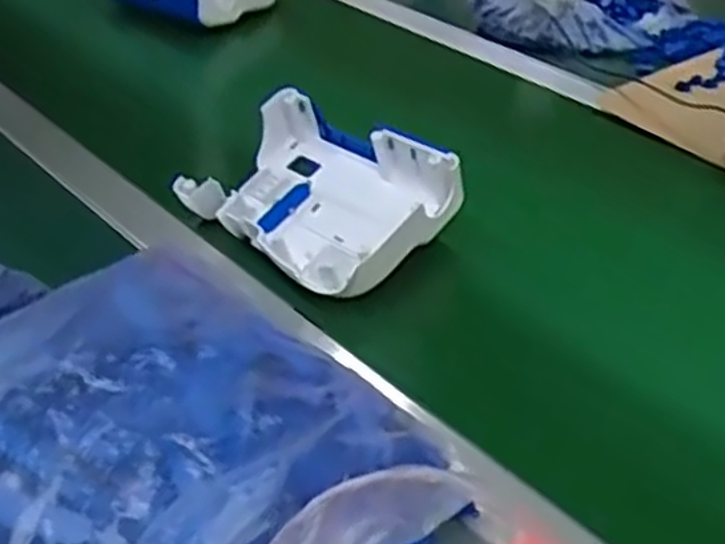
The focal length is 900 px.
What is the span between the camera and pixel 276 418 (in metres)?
0.473

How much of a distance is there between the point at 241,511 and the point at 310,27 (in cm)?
77.4

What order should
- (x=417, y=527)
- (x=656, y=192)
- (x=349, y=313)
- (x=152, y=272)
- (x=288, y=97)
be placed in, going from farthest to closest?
(x=656, y=192) → (x=288, y=97) → (x=349, y=313) → (x=152, y=272) → (x=417, y=527)

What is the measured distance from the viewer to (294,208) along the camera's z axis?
68.6 centimetres

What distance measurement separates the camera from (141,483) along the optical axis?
0.433 metres

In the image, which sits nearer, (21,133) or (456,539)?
(456,539)

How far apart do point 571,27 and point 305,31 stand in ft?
1.044

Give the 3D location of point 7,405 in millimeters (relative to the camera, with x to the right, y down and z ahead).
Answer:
(-179, 67, 458)

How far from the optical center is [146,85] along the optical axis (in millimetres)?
1281

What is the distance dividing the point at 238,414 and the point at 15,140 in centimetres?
46.1

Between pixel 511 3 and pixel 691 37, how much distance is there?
0.651 feet

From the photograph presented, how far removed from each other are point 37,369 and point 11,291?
0.427ft

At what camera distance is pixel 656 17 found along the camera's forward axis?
983 millimetres

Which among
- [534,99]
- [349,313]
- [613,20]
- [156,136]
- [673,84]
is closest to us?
[349,313]

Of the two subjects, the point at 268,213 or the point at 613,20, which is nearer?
the point at 268,213

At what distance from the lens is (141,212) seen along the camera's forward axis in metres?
0.906

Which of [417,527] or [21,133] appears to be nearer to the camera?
[417,527]

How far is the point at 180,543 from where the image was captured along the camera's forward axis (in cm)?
40.8

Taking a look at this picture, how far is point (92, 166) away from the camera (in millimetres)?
868

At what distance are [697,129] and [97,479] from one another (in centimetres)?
60.5

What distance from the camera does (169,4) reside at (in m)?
0.971

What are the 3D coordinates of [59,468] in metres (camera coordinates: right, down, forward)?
(-0.145, 0.094, 0.433)

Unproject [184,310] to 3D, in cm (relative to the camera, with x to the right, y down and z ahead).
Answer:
(-10.4, 2.3, 52.9)
